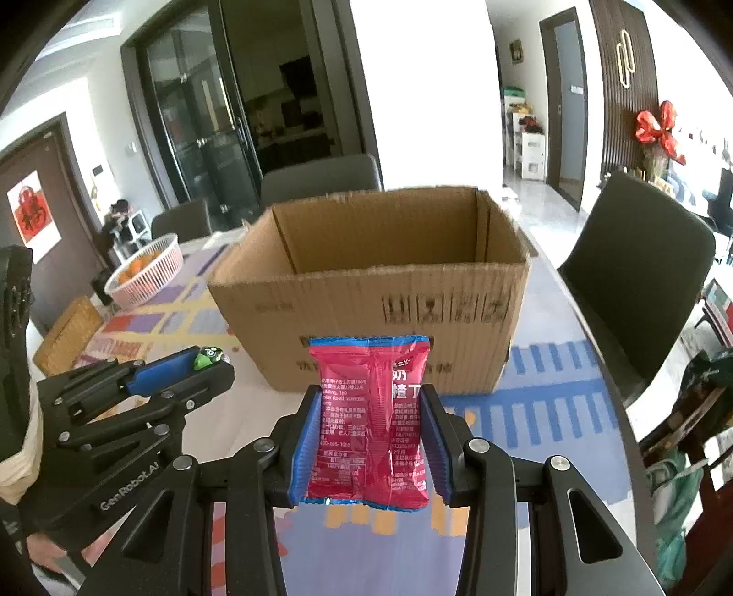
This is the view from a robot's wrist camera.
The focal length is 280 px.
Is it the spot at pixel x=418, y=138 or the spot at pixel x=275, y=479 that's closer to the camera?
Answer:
spot at pixel x=275, y=479
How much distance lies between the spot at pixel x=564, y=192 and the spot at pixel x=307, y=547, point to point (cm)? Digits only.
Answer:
352.5
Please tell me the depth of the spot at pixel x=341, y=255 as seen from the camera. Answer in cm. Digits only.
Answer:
32.6
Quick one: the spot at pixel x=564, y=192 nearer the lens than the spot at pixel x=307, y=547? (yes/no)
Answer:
no
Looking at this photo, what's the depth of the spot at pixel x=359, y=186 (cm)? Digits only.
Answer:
71.3
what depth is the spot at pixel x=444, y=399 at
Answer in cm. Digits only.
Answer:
25.8
